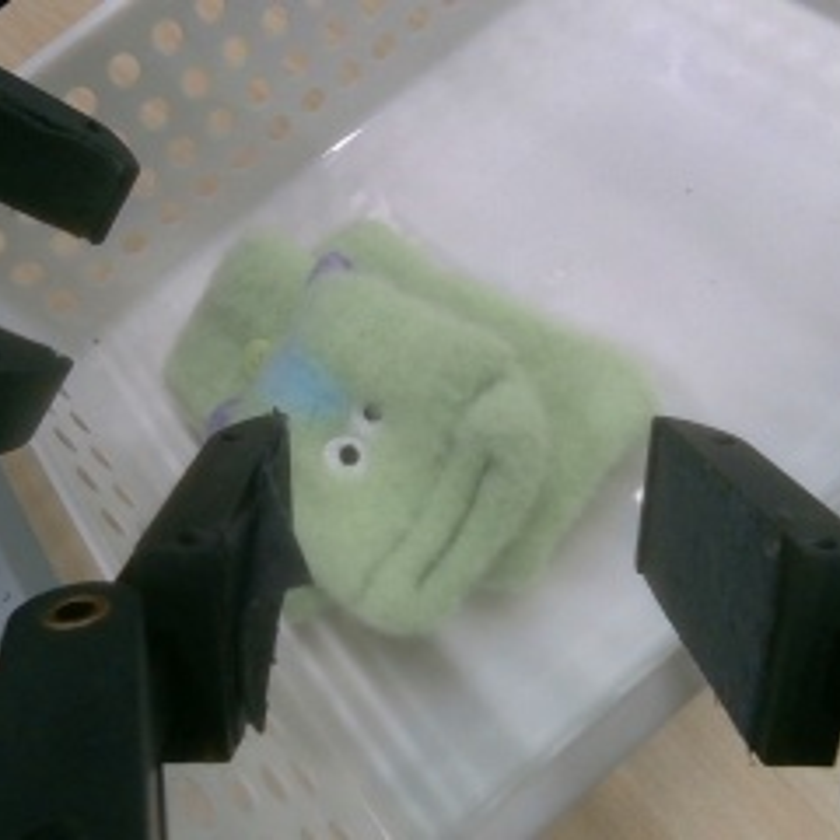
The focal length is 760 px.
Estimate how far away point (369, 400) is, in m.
0.175
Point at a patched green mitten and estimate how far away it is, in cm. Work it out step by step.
Pixel: (400, 393)
Opposite edges: (268, 359), (511, 541)
Size in the image = sqrt((511 - 268)**2 + (541 - 359)**2) = 304 px
Actual size ~ 7.2 cm
Depth = focal length * actual size / size in the image = 760 * 7.2 / 304 = 18.0 cm
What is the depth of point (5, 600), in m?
0.136
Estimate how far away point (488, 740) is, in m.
0.184
